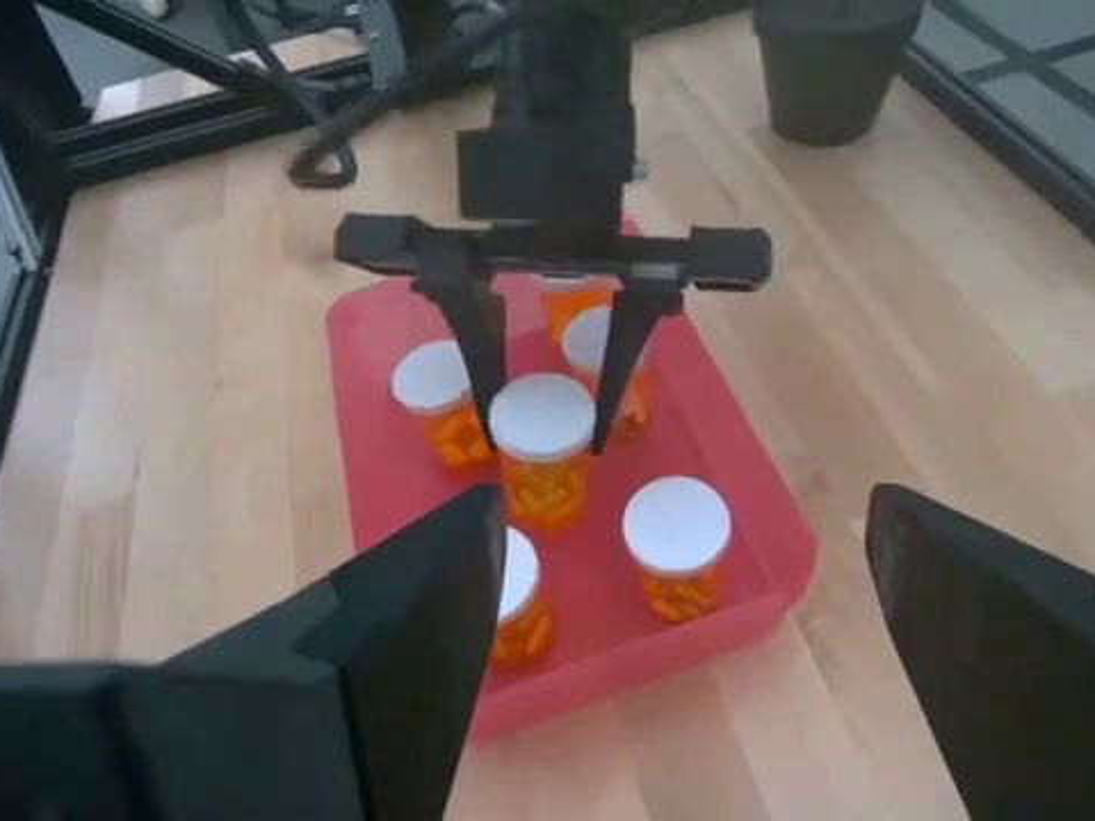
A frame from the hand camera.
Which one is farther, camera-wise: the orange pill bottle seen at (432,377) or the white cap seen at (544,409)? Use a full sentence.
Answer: From the camera's viewpoint, the farther of the orange pill bottle seen at (432,377) and the white cap seen at (544,409) is the orange pill bottle.
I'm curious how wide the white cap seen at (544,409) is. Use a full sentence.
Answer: The physical width of the white cap seen at (544,409) comes out to 44 millimeters.
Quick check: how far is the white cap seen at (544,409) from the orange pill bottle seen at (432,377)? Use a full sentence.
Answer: The straight-line distance between the white cap seen at (544,409) and the orange pill bottle seen at (432,377) is 91 millimeters.
